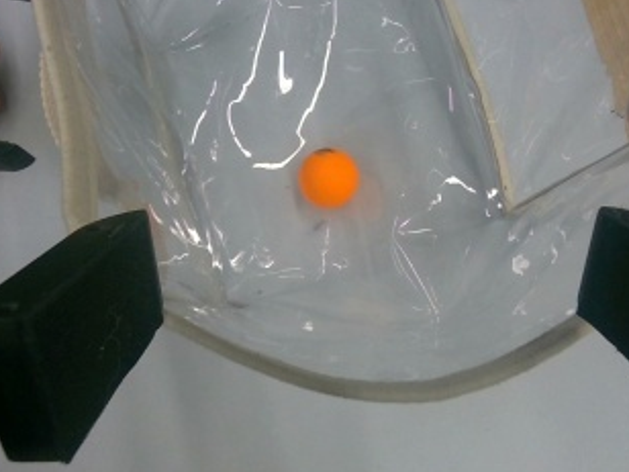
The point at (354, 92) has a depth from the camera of 331 mm.
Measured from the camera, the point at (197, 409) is 308 mm away.
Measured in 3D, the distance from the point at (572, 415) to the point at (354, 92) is 281 mm.
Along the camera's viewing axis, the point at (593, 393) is 303 mm out.
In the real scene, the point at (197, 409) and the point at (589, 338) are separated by 281 mm, point to point.
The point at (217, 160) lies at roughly 329 mm from the camera.
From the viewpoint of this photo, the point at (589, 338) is 307 mm away.
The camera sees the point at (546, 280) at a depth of 312 mm.
